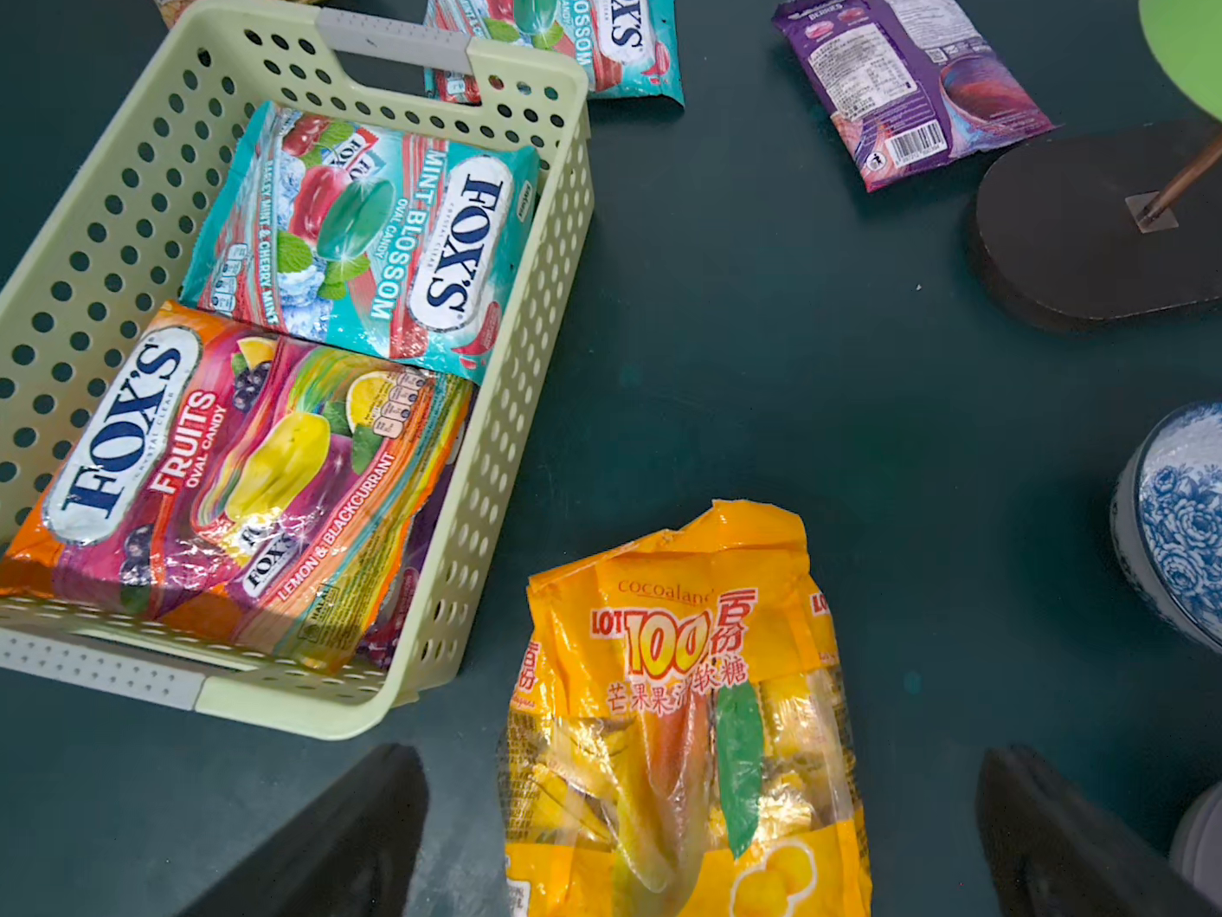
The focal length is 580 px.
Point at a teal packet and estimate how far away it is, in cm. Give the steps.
Position in the image: (364, 232)
Edge pixels: (334, 345), (389, 129)
Size in pixels = √((389 − 334)² + (345 − 129)²) = 223 px
Actual size ≈ 12.3 cm
Depth = focal length × actual size / size in pixels = 580 × 12.3 / 223 = 32.0 cm
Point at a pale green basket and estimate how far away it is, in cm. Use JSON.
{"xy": [249, 52], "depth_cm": 31.3}
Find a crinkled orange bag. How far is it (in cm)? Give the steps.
Position in the image: (687, 853)
Edge pixels: (501, 771), (848, 735)
Size in pixels = √((848 − 501)² + (771 − 735)²) = 349 px
Actual size ≈ 14.3 cm
Depth = focal length × actual size / size in pixels = 580 × 14.3 / 349 = 23.8 cm
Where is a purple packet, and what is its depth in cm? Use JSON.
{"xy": [924, 99], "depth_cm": 38.6}
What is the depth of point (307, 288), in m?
0.297
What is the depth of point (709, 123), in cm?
40.2
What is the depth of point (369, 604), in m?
0.250
